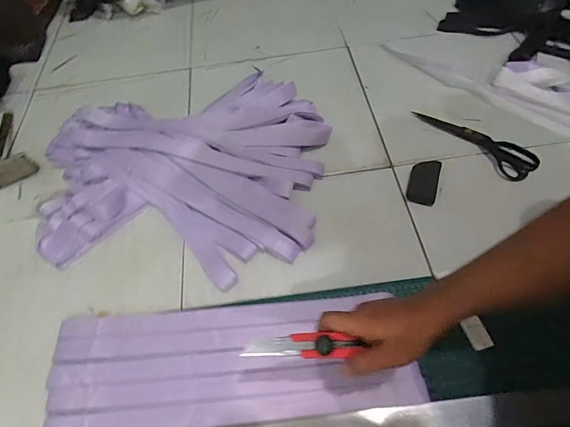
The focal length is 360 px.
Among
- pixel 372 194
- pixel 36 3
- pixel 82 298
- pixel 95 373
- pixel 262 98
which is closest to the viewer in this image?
pixel 95 373

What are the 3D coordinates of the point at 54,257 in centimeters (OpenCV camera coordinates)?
(-39.4, 7.6, 60.4)

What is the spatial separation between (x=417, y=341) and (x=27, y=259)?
62.8cm

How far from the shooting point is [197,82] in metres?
0.863

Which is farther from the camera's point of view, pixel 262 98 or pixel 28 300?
pixel 262 98

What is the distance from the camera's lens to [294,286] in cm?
56.0

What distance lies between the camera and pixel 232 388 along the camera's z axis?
48.1 cm

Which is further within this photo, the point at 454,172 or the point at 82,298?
the point at 454,172

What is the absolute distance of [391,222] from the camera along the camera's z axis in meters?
0.621

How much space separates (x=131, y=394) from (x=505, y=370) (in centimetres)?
49.5

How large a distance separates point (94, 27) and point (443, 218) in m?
1.016

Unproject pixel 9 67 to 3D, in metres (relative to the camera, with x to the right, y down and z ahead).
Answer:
(-0.708, -0.375, 0.902)

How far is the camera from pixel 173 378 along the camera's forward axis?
1.609 ft

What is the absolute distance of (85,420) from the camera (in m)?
0.466

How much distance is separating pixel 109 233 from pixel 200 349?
0.267 m

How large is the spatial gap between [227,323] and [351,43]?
0.715m

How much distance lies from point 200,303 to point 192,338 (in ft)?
0.181

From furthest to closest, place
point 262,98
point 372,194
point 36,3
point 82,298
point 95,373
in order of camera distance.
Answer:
point 36,3 → point 262,98 → point 372,194 → point 82,298 → point 95,373

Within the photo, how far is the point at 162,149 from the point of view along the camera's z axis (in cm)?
63.0

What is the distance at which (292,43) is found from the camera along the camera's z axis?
1.150m

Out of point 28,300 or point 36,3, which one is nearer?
point 28,300

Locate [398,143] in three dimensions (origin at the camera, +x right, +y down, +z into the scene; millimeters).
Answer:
(224, -137, 701)

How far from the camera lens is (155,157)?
633mm
